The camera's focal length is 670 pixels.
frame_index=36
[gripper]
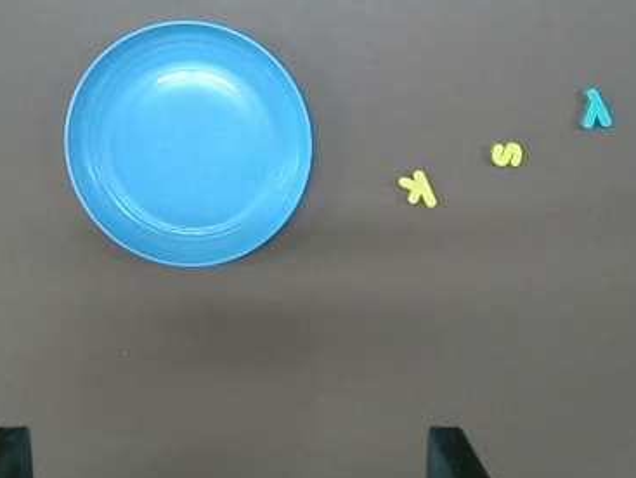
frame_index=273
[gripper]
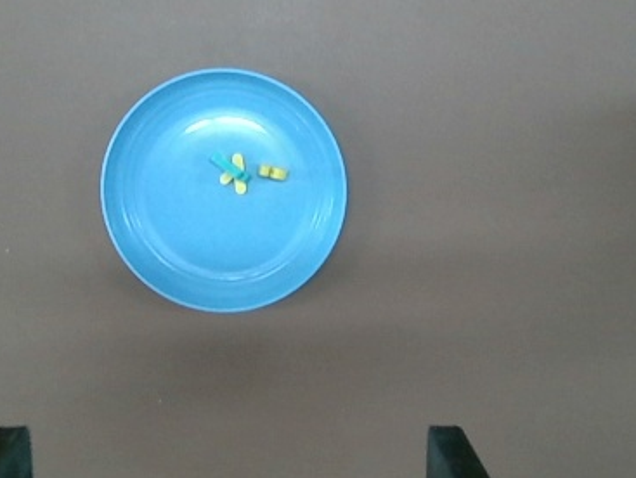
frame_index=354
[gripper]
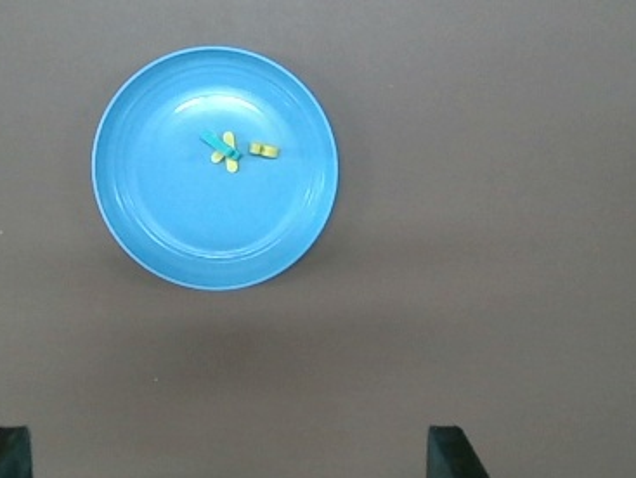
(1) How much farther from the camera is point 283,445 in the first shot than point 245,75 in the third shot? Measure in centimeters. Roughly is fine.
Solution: 9 cm
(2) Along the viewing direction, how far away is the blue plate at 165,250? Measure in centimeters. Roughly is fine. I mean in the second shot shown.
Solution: 56 cm
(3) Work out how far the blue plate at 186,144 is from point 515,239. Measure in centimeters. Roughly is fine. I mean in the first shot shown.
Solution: 29 cm
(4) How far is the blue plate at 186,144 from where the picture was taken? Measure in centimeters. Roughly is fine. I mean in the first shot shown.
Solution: 54 cm
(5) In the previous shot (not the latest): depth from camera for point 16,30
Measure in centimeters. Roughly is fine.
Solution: 52 cm
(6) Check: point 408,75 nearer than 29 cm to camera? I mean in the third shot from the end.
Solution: nope
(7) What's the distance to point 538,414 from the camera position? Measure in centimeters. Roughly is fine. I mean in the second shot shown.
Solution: 62 cm
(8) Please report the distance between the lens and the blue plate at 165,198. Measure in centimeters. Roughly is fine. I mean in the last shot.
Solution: 55 cm
